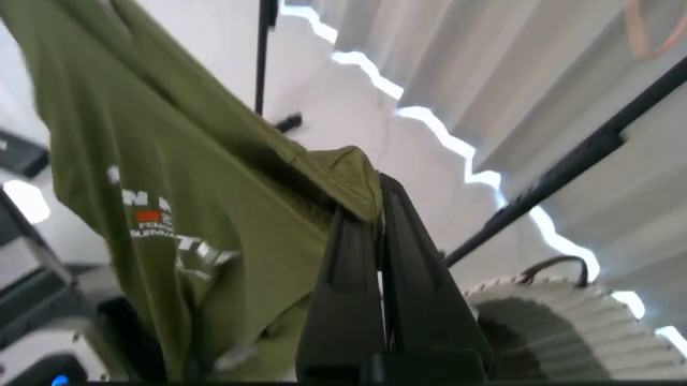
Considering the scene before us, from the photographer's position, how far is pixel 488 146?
1.329 meters

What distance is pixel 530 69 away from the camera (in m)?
1.113

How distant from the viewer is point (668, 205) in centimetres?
102.7

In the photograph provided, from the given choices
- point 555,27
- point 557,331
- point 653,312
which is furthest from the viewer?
point 653,312

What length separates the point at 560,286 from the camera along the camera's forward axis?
2.246 feet

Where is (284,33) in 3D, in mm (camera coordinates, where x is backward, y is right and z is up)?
(-1612, -263, 741)

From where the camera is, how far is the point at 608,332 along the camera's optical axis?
0.724 metres

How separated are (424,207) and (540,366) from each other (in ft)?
1.924

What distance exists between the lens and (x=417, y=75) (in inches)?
54.71

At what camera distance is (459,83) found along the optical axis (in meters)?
1.323

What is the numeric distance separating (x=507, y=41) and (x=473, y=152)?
1.453ft

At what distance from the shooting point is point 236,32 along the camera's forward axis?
5.053ft

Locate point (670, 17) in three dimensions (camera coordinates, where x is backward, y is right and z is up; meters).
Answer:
(-0.828, 0.786, 0.421)

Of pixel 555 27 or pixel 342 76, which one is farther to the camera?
pixel 342 76

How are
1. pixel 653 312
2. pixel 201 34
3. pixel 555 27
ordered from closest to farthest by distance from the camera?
1. pixel 555 27
2. pixel 653 312
3. pixel 201 34

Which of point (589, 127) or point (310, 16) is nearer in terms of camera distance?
point (589, 127)

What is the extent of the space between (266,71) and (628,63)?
121.7 centimetres

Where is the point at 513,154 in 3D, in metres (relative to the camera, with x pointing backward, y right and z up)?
(-1.282, 0.634, 0.142)

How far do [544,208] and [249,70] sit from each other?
1.292 m

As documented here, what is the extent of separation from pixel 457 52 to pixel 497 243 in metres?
0.713

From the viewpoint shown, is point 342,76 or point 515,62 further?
point 342,76

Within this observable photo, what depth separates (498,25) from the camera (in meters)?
1.116

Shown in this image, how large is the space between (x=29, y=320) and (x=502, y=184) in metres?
1.406
